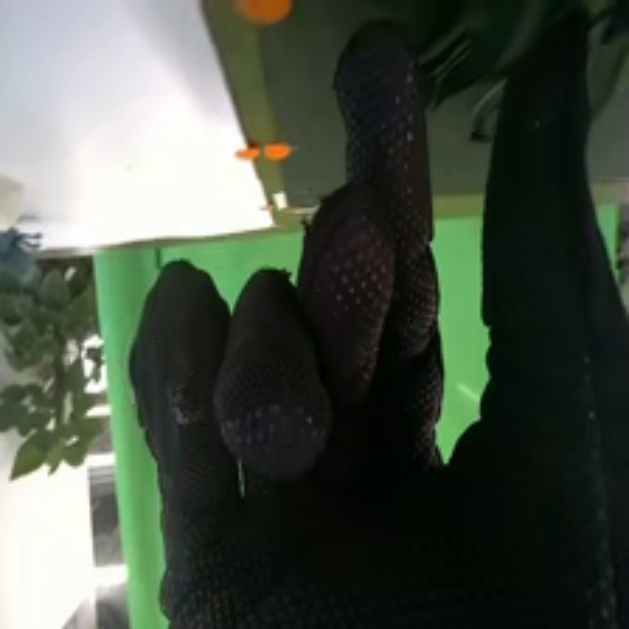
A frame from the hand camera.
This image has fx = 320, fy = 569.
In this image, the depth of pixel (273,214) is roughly 29.6cm.
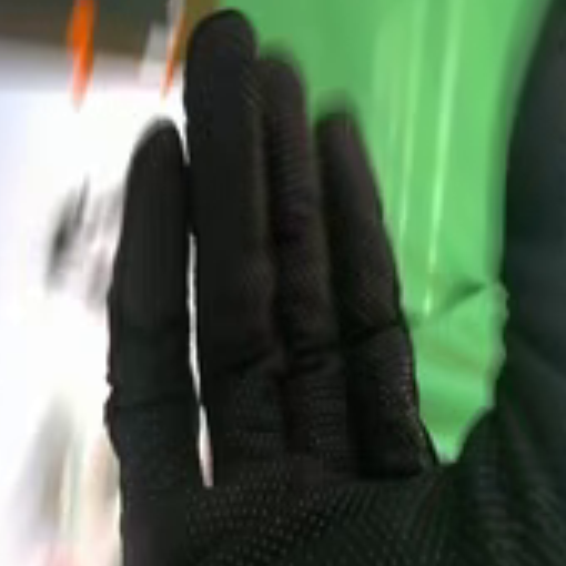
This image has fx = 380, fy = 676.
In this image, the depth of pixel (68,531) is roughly 22.5cm.
